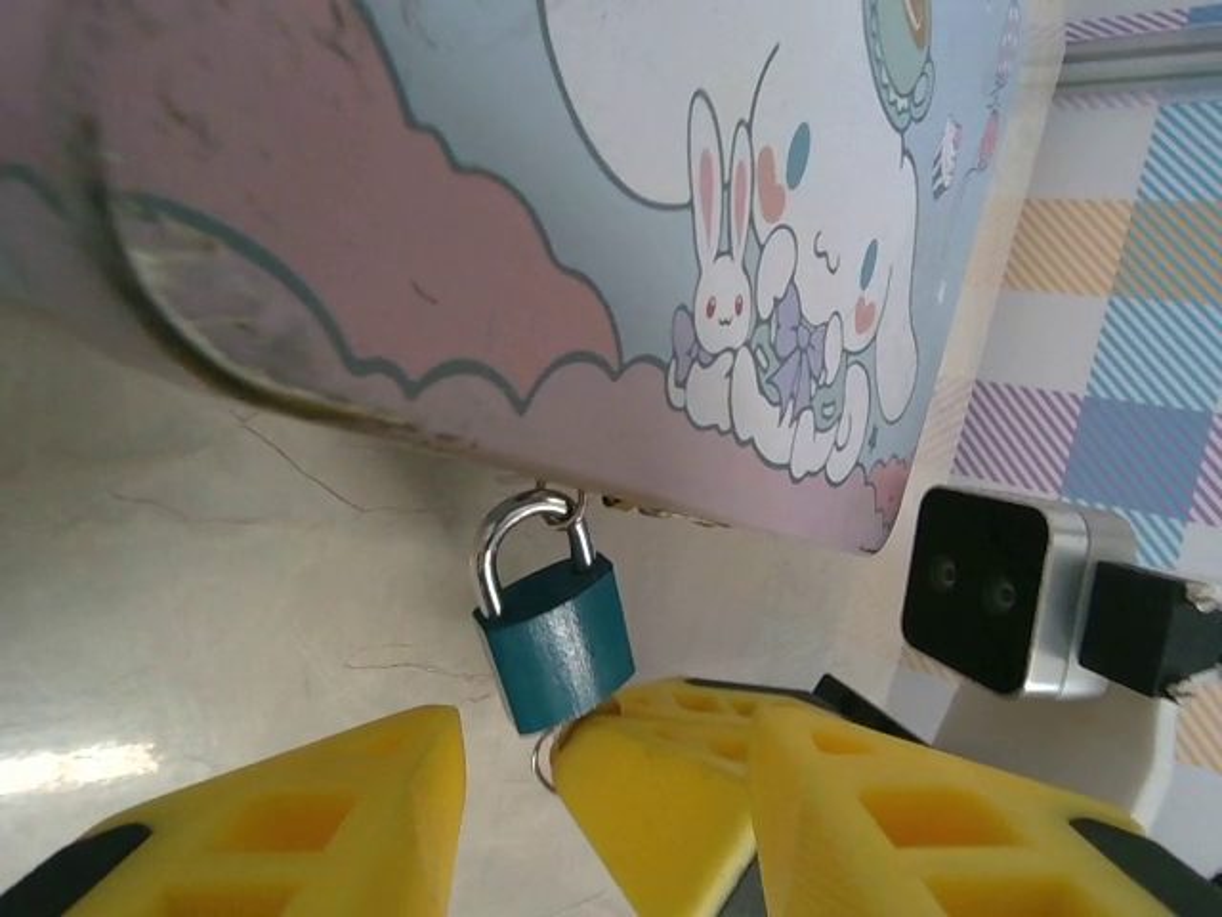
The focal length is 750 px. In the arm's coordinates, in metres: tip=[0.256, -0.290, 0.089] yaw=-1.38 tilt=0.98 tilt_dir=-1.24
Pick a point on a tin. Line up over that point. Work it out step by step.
Tin: at (575, 213)
Where the gripper would land: (268, 590)
Gap right in the picture ≈ -0.009 m (measured parallel to the ground, though from here the point appears right of the landing spot)
Gap up in the picture ≈ 0.063 m
Picture right, in the arm's axes = (cos(yaw), sin(yaw)) = (cos(-1.38), sin(-1.38)) = (0.190, -0.982)
Picture up, in the arm's axes = (-sin(yaw), cos(yaw)) = (0.982, 0.190)
Move = gap right · picture right + gap up · picture up = -0.009 · (0.190, -0.982) + 0.063 · (0.982, 0.190) = (0.060, 0.021) m
Target = tip + move = (0.256, -0.290) + (0.060, 0.021) = (0.316, -0.269) m
Length of the move = √(0.060² + 0.021²) = 0.064 m
Lined up before the move (within 0.02 m)? 0.064 ≥ 0.02, so no
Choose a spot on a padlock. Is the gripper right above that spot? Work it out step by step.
Padlock: at (558, 648)
Where the gripper would land: (268, 590)
Gap right in the picture ≈ 0.018 m
Gap up in the picture ≈ -0.005 m
Picture right, in the arm's axes = (cos(yaw), sin(yaw)) = (cos(-1.38), sin(-1.38)) = (0.190, -0.982)
Picture up, in the arm's axes = (-sin(yaw), cos(yaw)) = (0.982, 0.190)
Move = gap right · picture right + gap up · picture up = 0.018 · (0.190, -0.982) + (-0.005) · (0.982, 0.190) = (-0.001, -0.019) m
Target = tip + move = (0.256, -0.290) + (-0.001, -0.019) = (0.255, -0.309) m
Length of the move = √((-0.001)² + (-0.019)²) = 0.019 m
Lined up (within 0.02 m)? 0.019 < 0.02, so yes
